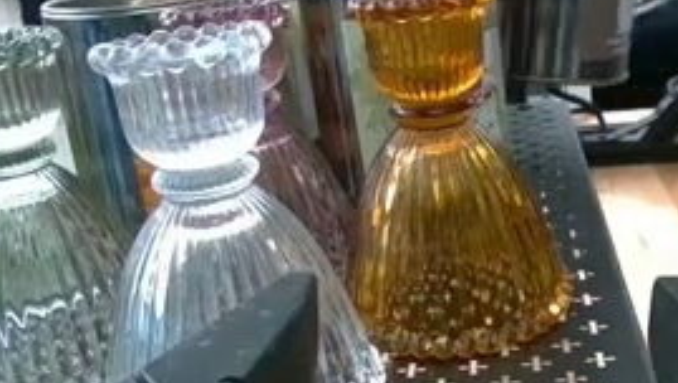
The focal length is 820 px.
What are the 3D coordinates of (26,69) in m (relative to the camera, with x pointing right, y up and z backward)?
(-0.077, 0.030, -0.211)

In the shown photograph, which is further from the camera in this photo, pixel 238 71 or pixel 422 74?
pixel 422 74

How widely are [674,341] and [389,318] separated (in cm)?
12.2

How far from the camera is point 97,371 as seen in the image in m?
0.220

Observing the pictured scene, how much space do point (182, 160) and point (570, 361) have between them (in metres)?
0.106

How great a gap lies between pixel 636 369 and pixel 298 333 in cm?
13.2

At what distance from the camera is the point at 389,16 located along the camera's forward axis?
0.201 metres

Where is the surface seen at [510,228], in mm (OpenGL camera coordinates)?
(46, -10, -213)

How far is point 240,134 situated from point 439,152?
57 millimetres

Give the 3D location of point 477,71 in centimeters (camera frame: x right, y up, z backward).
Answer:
(3.6, 3.1, -21.0)

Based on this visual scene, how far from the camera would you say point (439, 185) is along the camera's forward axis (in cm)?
21.1

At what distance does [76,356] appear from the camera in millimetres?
219

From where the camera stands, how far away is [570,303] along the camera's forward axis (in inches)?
8.87

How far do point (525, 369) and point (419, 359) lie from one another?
0.028 m

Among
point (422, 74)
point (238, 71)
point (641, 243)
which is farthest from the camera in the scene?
point (641, 243)

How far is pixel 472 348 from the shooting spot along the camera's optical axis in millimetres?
208

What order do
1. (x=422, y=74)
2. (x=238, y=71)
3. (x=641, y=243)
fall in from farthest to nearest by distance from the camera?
(x=641, y=243) → (x=422, y=74) → (x=238, y=71)

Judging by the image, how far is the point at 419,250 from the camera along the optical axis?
8.30 inches

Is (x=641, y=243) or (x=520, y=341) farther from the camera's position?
(x=641, y=243)

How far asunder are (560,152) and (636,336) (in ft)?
0.533

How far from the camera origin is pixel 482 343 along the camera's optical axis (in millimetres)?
208

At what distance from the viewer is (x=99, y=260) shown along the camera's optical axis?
0.226 m

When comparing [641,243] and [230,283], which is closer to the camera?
[230,283]
